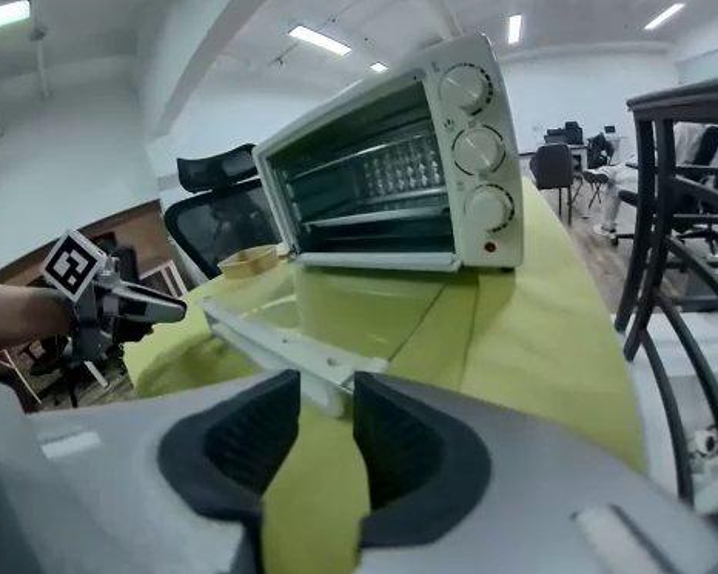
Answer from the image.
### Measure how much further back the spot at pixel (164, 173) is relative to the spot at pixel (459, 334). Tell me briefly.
Something like 1.66m.

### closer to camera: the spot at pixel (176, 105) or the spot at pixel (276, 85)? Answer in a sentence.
The spot at pixel (176, 105) is closest.

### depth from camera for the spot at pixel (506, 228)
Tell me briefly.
Roughly 0.23m.

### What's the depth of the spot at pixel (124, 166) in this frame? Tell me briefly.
Depth: 1.58m.

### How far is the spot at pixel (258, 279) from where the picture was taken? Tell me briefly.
Roughly 0.50m from the viewpoint.

